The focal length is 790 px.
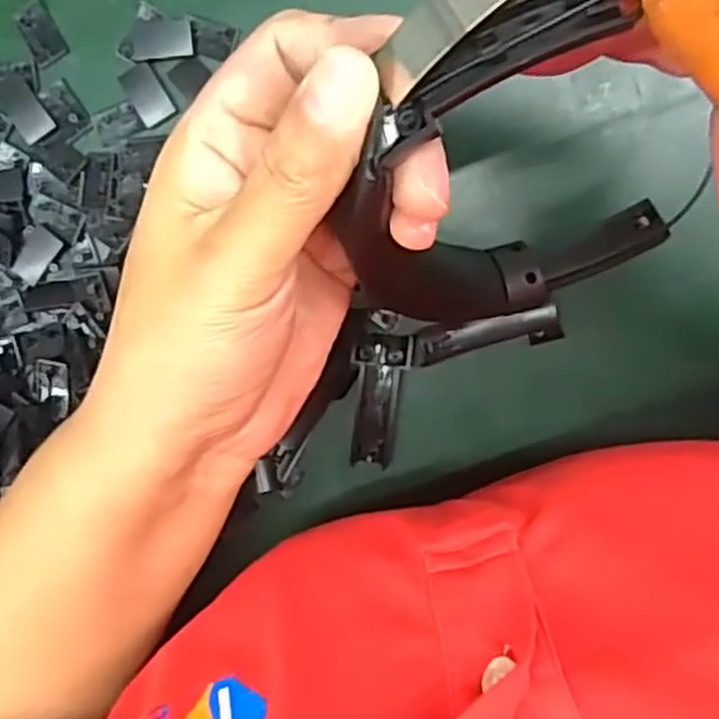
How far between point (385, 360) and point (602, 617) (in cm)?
15.3

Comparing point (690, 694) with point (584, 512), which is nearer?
point (690, 694)

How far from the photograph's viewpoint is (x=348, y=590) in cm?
24.7

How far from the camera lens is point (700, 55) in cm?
16.5

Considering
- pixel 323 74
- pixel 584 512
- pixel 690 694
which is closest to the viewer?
pixel 323 74

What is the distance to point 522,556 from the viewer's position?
241 millimetres

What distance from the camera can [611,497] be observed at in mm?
247

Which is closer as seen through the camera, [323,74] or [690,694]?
[323,74]

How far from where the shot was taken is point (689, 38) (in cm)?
16.4

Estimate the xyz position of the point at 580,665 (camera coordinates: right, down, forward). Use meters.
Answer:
(0.058, 0.081, 0.214)

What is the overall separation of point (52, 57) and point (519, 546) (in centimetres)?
28.0

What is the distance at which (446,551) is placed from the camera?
9.88 inches

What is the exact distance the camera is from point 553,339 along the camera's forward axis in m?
0.344

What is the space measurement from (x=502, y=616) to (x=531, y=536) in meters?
0.027

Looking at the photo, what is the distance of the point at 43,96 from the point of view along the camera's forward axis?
1.115 ft

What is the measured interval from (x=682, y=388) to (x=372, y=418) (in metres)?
0.134

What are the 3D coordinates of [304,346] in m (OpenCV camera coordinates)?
(-0.017, -0.004, 0.233)

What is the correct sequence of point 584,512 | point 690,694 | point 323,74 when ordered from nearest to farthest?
point 323,74 → point 690,694 → point 584,512

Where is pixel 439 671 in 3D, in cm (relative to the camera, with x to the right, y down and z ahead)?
(2.2, 8.7, 22.3)

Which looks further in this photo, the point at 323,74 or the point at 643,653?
the point at 643,653

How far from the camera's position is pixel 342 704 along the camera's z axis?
0.710ft

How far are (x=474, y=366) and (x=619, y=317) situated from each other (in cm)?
6.7

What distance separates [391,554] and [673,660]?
8.6 cm
